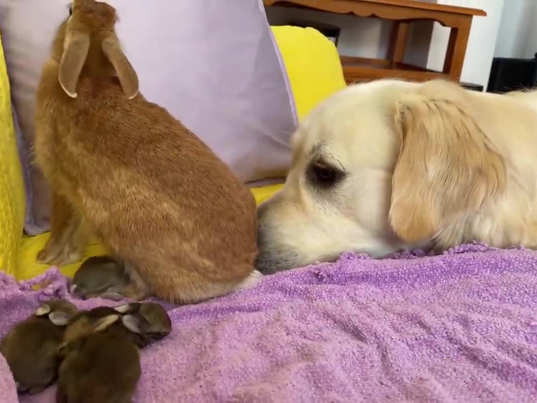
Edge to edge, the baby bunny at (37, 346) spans 1.9 in.
